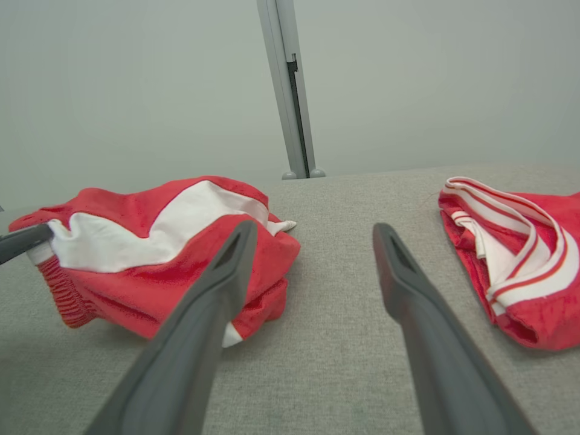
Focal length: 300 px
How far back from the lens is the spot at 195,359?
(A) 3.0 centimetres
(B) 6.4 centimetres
B
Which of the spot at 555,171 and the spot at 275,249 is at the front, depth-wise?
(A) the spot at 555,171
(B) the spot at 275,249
B
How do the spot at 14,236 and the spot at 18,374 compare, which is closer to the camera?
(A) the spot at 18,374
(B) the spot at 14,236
B
